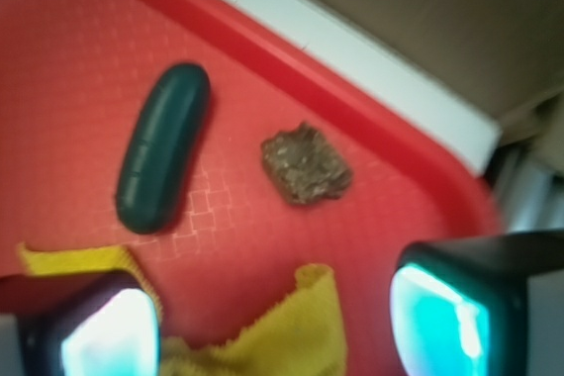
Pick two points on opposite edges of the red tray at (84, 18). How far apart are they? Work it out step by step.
Real size ≈ 12.4 cm
Edges: (165, 303), (263, 27)
Size in the image = sqrt((263 - 165)^2 + (303 - 27)^2) = 293 px
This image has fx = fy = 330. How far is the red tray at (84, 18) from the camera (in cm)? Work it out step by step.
Distance from the camera = focal length * real size / size in the image = 330 * 12.4 / 293 = 14.0 cm
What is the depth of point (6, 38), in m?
0.145
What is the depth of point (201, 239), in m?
0.138
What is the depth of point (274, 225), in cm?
14.4
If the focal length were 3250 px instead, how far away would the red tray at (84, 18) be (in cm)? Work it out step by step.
Distance from the camera = focal length * real size / size in the image = 3250 * 12.4 / 293 = 137.5 cm
